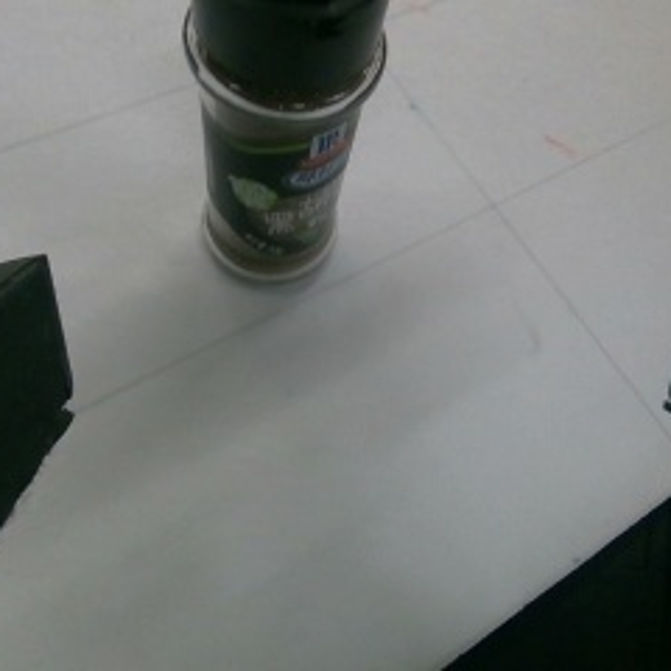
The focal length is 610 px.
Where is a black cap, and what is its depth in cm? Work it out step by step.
Position in the image: (294, 48)
Edges: (202, 48), (376, 48)
Size in pixels = 376 − 202 = 174 px
True size ≈ 3.4 cm
Distance = focal length × true size ÷ size in pixels = 610 × 3.4 ÷ 174 = 11.9 cm
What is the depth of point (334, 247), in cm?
19.6
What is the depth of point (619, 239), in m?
0.21
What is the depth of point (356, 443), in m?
0.17
